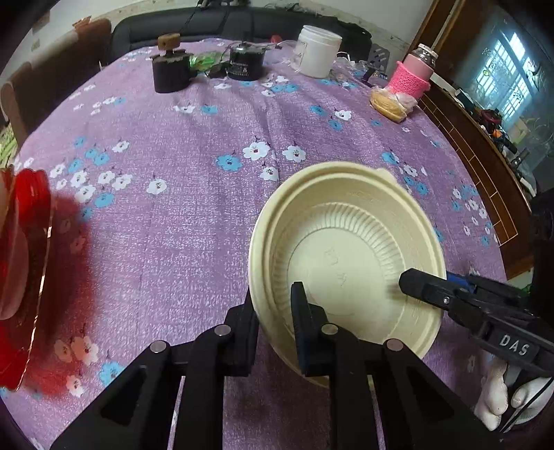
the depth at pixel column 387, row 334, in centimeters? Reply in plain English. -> The z-distance from the camera to pixel column 387, row 334 is 13.0 cm.
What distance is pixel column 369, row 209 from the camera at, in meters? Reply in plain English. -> From the viewpoint of this photo, pixel column 369, row 209 is 0.155 m away.
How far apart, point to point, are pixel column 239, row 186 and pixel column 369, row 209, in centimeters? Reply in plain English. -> The vector from pixel column 239, row 186 to pixel column 369, row 209 has a length of 11.0 cm.
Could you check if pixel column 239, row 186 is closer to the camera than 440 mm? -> yes
